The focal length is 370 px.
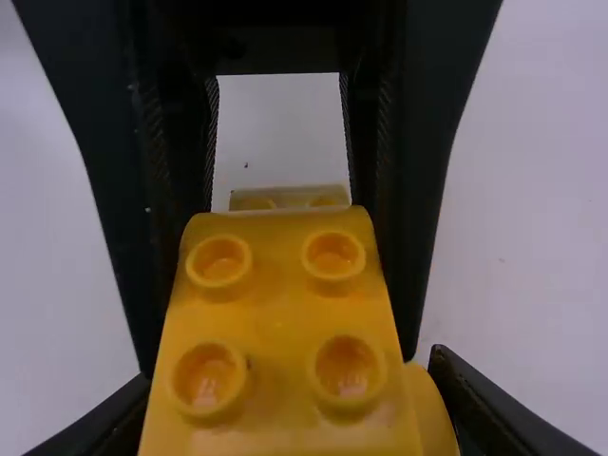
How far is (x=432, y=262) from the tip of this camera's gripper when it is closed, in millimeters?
63

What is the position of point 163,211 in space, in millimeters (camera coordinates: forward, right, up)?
(56, -21, 3)

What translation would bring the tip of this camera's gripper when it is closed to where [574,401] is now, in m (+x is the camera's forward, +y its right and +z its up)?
(0.008, 0.074, -0.012)

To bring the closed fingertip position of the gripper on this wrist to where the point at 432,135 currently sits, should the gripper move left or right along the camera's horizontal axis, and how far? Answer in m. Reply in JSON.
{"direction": "right", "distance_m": 0.017}

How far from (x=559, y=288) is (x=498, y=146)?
7.7 cm

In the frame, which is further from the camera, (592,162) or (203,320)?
(592,162)

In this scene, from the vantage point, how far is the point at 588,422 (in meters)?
0.100

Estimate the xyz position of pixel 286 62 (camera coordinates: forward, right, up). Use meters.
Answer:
(0.104, -0.005, 0.048)

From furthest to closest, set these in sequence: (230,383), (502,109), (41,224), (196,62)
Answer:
(502,109) → (41,224) → (196,62) → (230,383)

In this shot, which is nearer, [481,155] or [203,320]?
[203,320]

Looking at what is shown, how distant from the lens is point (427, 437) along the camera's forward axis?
6.6 cm

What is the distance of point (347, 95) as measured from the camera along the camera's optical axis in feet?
0.304

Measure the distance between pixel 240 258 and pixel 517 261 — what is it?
4.44 inches

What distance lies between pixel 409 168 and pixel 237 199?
0.047 meters

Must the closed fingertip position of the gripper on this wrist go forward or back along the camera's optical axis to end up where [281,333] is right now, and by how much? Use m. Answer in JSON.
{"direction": "back", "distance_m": 0.040}

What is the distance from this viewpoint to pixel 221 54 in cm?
9.8

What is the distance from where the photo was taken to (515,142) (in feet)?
0.580

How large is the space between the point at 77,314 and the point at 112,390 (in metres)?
0.030

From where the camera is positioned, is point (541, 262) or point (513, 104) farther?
point (513, 104)

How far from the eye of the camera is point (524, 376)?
0.107m

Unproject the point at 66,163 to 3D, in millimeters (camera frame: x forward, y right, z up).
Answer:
(164, -106, 30)

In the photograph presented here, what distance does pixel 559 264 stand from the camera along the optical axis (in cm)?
13.2

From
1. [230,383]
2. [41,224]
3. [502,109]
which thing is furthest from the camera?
[502,109]

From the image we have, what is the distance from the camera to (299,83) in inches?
8.22

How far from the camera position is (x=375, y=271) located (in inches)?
2.38
